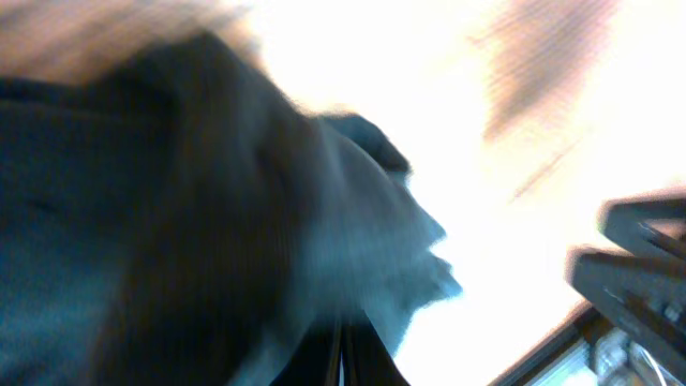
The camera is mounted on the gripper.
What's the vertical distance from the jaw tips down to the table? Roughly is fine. To bring its tips level with the table, the hand must descend 5 centimeters.
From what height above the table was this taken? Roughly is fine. The lens's height over the table is 11 centimeters.
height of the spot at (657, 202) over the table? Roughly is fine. Measured up from the table, the spot at (657, 202) is at 6 centimeters.
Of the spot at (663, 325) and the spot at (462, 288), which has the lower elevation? The one that's lower is the spot at (462, 288).
